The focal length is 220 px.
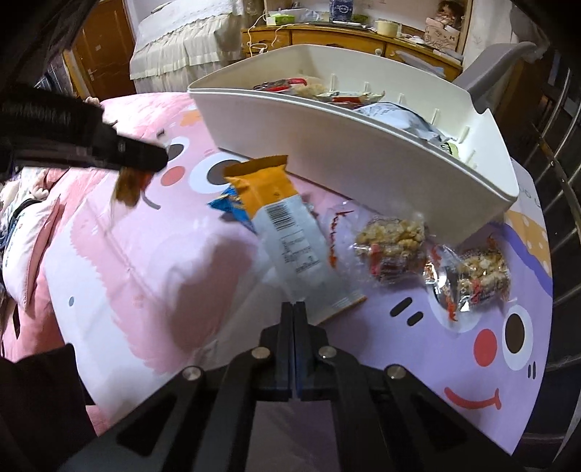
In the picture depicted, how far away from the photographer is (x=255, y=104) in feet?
0.49

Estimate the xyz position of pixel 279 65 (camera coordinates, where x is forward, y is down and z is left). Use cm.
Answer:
(25.8, -28.8, 1.9)

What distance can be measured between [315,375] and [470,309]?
0.509 feet

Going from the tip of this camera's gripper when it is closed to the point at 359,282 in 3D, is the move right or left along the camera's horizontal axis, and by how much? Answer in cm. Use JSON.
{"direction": "right", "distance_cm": 4.9}

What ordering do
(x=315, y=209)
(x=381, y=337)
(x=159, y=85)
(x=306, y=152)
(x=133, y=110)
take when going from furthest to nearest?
(x=159, y=85), (x=133, y=110), (x=315, y=209), (x=306, y=152), (x=381, y=337)

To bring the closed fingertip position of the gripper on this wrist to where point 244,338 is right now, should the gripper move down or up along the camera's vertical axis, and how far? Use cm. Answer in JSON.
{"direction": "down", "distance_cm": 2.5}

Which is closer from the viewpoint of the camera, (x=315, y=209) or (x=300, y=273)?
(x=300, y=273)

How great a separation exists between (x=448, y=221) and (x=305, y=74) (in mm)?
346

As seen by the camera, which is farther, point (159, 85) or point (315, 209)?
point (159, 85)

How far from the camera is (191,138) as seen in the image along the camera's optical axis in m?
0.27

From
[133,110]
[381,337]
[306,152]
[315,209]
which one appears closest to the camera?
[381,337]

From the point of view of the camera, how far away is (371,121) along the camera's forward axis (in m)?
0.11

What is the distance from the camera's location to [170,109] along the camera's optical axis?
0.60m

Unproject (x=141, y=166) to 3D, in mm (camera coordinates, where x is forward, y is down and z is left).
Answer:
(101, -49, 87)

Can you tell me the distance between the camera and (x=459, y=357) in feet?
0.40

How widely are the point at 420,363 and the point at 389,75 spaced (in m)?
0.37

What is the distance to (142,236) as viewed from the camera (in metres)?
0.19

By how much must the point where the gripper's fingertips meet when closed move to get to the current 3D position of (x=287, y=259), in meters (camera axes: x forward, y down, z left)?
(0.011, -0.031, 0.004)

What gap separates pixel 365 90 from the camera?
280 mm

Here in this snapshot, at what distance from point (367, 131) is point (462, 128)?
0.26 meters

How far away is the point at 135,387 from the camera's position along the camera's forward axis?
12.2 centimetres

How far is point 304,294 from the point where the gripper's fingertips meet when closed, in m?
0.01

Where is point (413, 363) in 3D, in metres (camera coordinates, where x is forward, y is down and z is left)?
(0.126, 0.081, -0.087)

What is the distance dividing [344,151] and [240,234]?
0.11 metres

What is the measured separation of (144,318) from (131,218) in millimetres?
123

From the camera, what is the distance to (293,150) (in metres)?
0.18

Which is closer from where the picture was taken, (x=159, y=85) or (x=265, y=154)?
(x=265, y=154)
